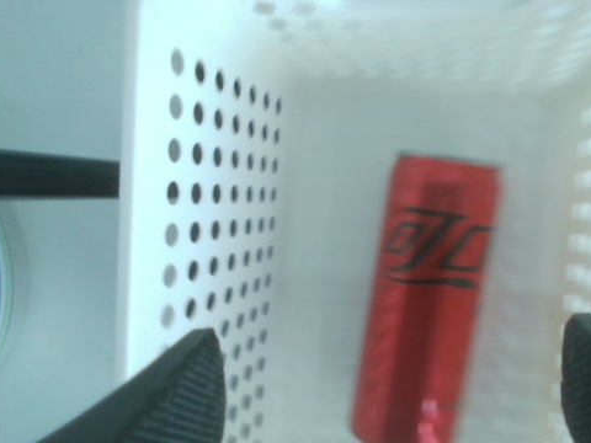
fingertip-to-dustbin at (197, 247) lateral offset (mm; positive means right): -72
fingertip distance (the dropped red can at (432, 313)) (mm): 104
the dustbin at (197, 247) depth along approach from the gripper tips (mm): 90
